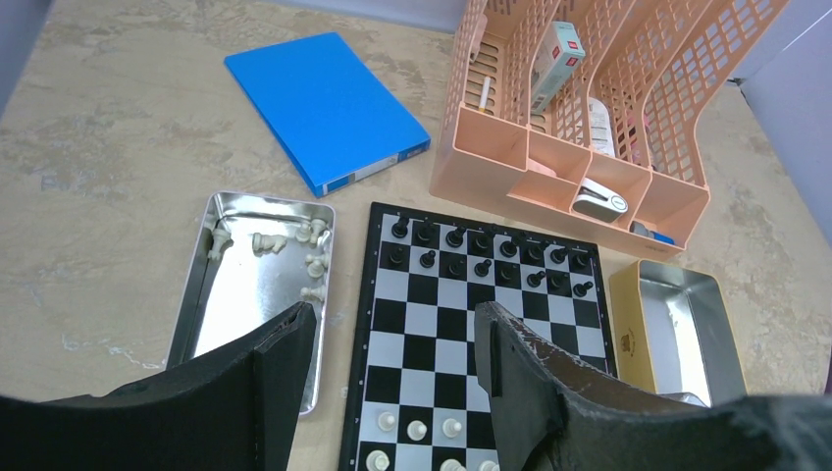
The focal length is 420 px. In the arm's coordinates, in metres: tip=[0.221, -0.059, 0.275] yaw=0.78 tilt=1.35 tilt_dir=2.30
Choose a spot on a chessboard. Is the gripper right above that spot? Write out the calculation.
Chessboard: pixel (445, 262)
Spot straight below the gripper: (335, 409)
Error right in the picture ≈ 0.099 m
Error up in the picture ≈ 0.148 m
Picture right, in the arm's axes = (cos(yaw), sin(yaw)) = (cos(0.78), sin(0.78)) = (0.711, 0.703)
Picture up, in the arm's axes = (-sin(yaw), cos(yaw)) = (-0.703, 0.711)
Move = error right × picture right + error up × picture up = 0.099 × (0.711, 0.703) + 0.148 × (-0.703, 0.711) = (-0.034, 0.175) m
Target = tip + move = (0.221, -0.059) + (-0.034, 0.175) = (0.187, 0.116) m
Length of the move = √((-0.034)² + 0.175²) = 0.178 m
Lined up (within 0.02 m)? 0.178 ≥ 0.02, so no
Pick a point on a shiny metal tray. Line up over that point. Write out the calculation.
Shiny metal tray: pixel (240, 288)
Spot straight below the gripper: (335, 409)
Error right in the picture ≈ -0.098 m
Error up in the picture ≈ 0.101 m
Picture right, in the arm's axes = (cos(yaw), sin(yaw)) = (cos(0.78), sin(0.78)) = (0.711, 0.703)
Picture up, in the arm's axes = (-sin(yaw), cos(yaw)) = (-0.703, 0.711)
Move = error right × picture right + error up × picture up = -0.098 × (0.711, 0.703) + 0.101 × (-0.703, 0.711) = (-0.141, 0.003) m
Target = tip + move = (0.221, -0.059) + (-0.141, 0.003) = (0.080, -0.056) m
Length of the move = √((-0.141)² + 0.003²) = 0.141 m
Lined up to begin with (within 0.02 m)? 0.141 ≥ 0.02, so no
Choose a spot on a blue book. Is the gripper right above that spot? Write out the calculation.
Blue book: pixel (341, 125)
Spot straight below the gripper: (335, 409)
Error right in the picture ≈ -0.026 m
Error up in the picture ≈ 0.310 m
Picture right, in the arm's axes = (cos(yaw), sin(yaw)) = (cos(0.78), sin(0.78)) = (0.711, 0.703)
Picture up, in the arm's axes = (-sin(yaw), cos(yaw)) = (-0.703, 0.711)
Move = error right × picture right + error up × picture up = -0.026 × (0.711, 0.703) + 0.310 × (-0.703, 0.711) = (-0.236, 0.202) m
Target = tip + move = (0.221, -0.059) + (-0.236, 0.202) = (-0.015, 0.143) m
Length of the move = √((-0.236)² + 0.202²) = 0.311 m
Lined up (within 0.02 m)? 0.311 ≥ 0.02, so no
